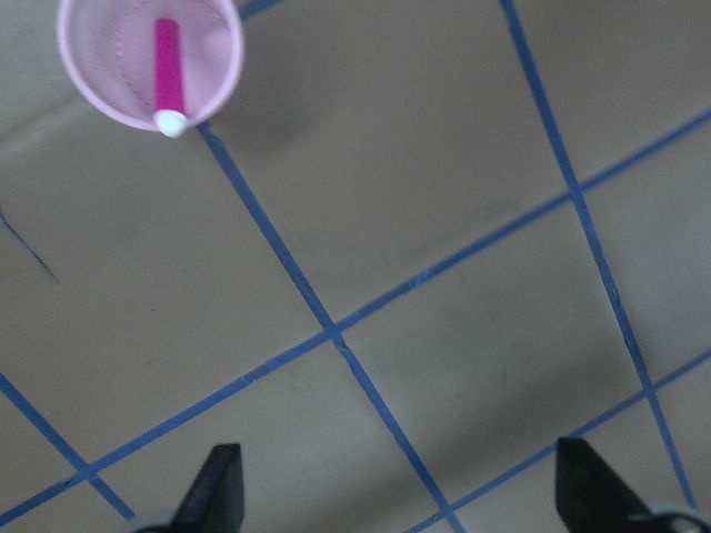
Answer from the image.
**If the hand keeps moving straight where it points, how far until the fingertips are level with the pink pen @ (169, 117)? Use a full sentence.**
Moving straight along its axis, the tool tip reaches the level of the pink pen @ (169, 117) after 11.6cm.

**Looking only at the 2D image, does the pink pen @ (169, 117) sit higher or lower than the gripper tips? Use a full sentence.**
In the 2D image, the pink pen @ (169, 117) appears higher than the gripper tips.

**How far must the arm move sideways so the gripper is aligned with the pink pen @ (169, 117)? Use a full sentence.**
The left/right gap between the gripper fingers and the pink pen @ (169, 117) measures 10.8cm to the left.

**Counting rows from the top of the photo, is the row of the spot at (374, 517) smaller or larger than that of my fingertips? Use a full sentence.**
The row number is larger for the spot at (374, 517).

